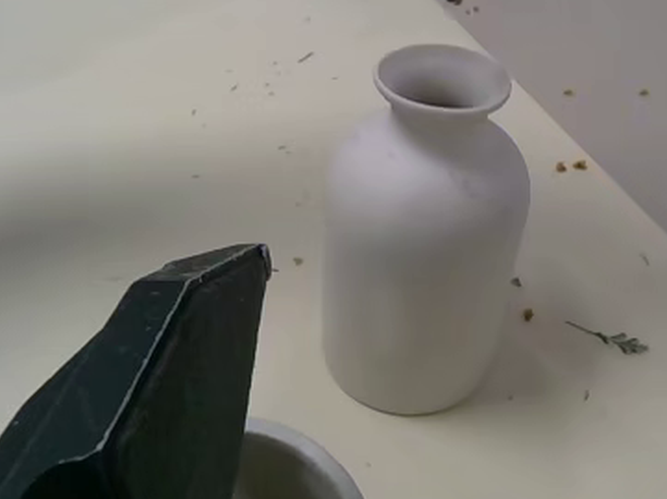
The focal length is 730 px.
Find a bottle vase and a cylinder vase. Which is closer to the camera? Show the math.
Bottle vase: at (422, 241), depth ≈ 24.5 cm
Cylinder vase: at (296, 485), depth ≈ 15.0 cm
Comparison: 15.0 < 24.5
Closer: cylinder vase
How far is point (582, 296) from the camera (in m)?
0.36
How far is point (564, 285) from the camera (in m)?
0.37
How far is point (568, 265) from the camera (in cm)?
37.9
